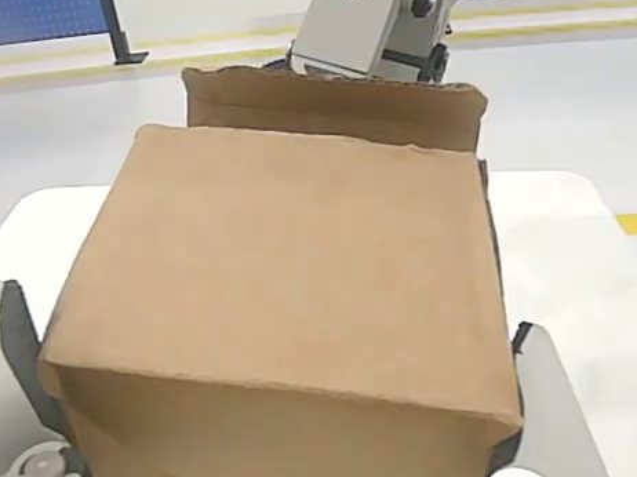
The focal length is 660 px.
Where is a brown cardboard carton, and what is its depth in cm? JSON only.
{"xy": [277, 361], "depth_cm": 10.3}
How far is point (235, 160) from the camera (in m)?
0.137
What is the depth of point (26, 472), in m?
0.086
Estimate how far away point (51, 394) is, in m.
0.104
